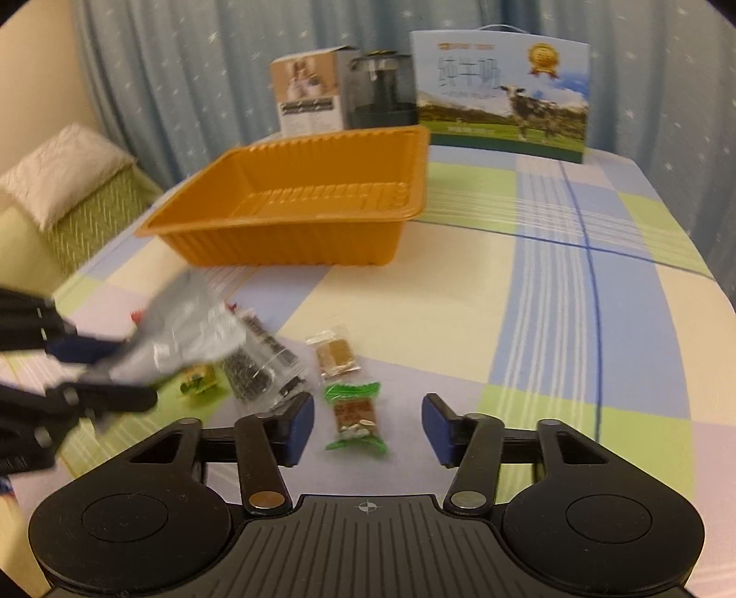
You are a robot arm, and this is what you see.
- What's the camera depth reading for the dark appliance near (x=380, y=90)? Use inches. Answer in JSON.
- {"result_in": 19}
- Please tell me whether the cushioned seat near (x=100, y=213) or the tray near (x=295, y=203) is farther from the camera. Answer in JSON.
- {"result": "cushioned seat"}
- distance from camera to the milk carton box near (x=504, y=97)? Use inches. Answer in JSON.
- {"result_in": 16}
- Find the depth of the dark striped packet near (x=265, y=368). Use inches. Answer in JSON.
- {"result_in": 8}
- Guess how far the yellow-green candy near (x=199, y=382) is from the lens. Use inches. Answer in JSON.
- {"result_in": 8}
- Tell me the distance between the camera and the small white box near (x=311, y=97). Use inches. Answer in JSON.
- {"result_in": 21}
